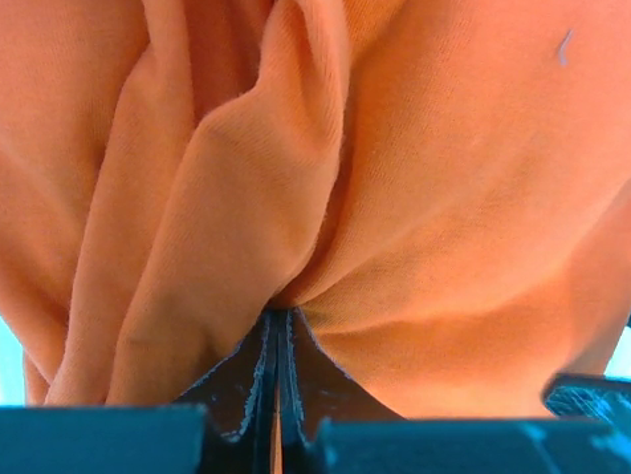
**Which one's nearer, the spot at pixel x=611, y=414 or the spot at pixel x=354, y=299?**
spot at pixel x=354, y=299

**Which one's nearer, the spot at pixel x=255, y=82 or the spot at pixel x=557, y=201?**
spot at pixel x=255, y=82

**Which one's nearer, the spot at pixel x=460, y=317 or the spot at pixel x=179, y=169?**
spot at pixel x=179, y=169

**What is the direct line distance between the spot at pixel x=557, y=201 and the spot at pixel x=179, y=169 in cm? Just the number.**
10.1

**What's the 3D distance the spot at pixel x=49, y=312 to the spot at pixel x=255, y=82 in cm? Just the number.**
7.1

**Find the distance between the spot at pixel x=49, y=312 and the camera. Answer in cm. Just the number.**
11.8

